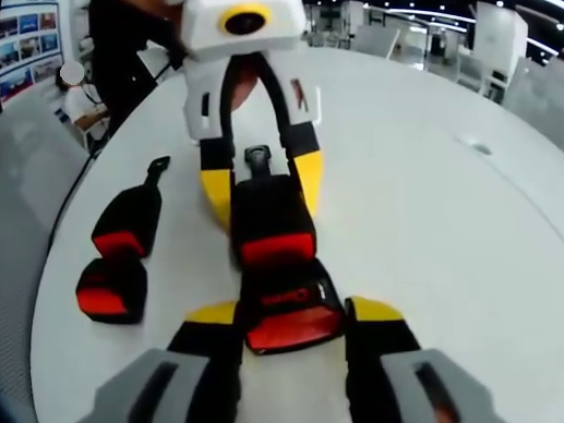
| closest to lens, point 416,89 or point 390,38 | point 416,89 |
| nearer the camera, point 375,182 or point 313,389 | point 313,389 |
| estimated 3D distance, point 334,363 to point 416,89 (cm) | 65 |
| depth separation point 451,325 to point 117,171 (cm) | 15 |
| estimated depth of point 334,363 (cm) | 10 |
